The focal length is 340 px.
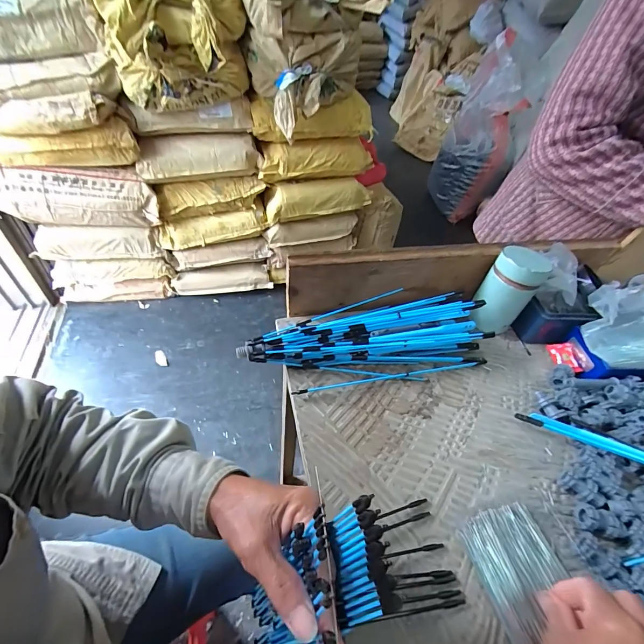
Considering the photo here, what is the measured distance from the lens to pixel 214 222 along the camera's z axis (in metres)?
1.298

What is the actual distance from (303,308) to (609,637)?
1.310 feet

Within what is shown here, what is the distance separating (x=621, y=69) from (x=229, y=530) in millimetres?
678

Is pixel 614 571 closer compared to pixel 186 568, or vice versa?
pixel 614 571

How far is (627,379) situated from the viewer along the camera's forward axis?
42.2cm

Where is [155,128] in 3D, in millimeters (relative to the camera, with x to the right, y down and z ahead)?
(-527, -612, 1071)

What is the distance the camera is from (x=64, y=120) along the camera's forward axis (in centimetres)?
92.6

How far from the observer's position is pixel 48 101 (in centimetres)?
90.7

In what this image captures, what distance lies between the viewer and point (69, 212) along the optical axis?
1.104 m

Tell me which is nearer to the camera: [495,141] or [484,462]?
[484,462]

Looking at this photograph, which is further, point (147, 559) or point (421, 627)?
point (147, 559)

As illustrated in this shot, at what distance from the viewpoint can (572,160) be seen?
0.485m

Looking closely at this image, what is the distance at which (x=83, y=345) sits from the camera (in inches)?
50.56

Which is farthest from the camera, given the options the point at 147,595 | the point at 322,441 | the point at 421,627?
the point at 147,595

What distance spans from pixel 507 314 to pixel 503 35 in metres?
1.912

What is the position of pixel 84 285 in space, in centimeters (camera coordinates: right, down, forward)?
(-90.8, -13.9, 129.3)

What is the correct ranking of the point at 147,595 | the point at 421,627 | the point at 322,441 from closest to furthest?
the point at 421,627, the point at 322,441, the point at 147,595

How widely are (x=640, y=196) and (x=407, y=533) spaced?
550 millimetres

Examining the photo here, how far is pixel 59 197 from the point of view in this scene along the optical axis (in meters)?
1.065

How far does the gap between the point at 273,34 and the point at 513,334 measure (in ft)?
3.202

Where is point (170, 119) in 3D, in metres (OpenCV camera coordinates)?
(-0.466, -0.623, 1.042)

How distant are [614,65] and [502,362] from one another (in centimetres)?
40.7

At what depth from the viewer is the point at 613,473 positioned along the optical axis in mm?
356
